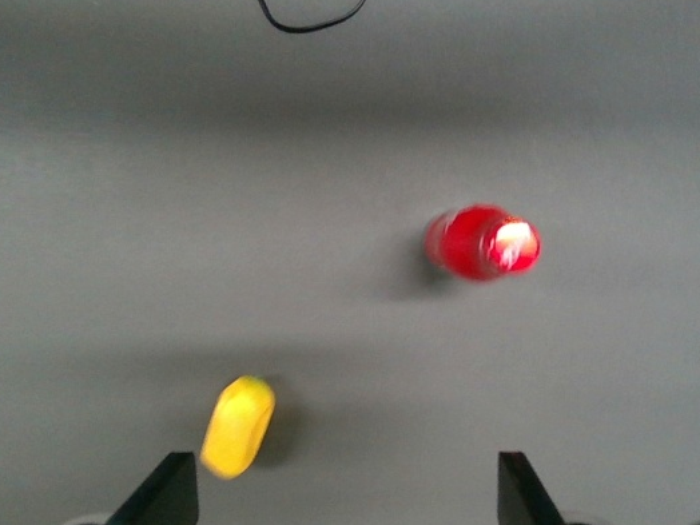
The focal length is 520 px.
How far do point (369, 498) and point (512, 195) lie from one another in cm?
29.2

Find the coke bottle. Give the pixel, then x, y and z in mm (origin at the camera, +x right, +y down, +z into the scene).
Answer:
(480, 243), at (67, -10, 264)

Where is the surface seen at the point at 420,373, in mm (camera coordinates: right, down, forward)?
(61, 96, 439)

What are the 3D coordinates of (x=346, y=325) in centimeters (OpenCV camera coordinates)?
(-0.2, 5.4, 43.7)

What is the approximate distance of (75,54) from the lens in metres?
0.43

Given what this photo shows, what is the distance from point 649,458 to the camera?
44.2 centimetres

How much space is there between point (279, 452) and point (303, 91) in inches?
12.04

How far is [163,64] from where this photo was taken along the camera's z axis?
428 millimetres

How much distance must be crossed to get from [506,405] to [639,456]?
0.13m

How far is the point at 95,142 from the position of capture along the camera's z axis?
431mm

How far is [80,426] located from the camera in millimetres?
443

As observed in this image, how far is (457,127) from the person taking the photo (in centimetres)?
42.9

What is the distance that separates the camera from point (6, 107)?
430mm

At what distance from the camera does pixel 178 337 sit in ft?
1.44

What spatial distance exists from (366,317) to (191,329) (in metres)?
0.15
